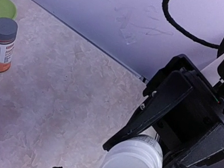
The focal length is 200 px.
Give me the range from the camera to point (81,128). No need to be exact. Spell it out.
forty-one centimetres
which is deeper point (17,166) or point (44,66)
point (44,66)
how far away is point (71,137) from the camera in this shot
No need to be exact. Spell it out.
thirty-nine centimetres
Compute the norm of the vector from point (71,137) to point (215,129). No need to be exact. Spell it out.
thirty-one centimetres
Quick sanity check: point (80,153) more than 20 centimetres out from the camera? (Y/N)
Y
